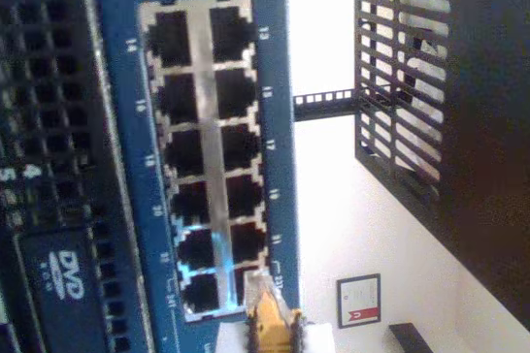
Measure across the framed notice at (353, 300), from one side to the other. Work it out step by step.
True size ≈ 28.6 cm
Edges: (338, 301), (380, 300)
Size in pixels = √((380 − 338)² + (301 − 300)²) = 42 px
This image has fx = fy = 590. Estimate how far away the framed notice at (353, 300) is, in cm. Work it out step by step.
Distance = focal length × true size ÷ size in pixels = 590 × 28.6 ÷ 42 = 401.8 cm
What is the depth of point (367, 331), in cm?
400.8
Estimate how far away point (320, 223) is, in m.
3.394
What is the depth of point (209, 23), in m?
0.140
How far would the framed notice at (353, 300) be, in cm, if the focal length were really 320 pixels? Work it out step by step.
Distance = focal length × true size ÷ size in pixels = 320 × 28.6 ÷ 42 = 217.9 cm
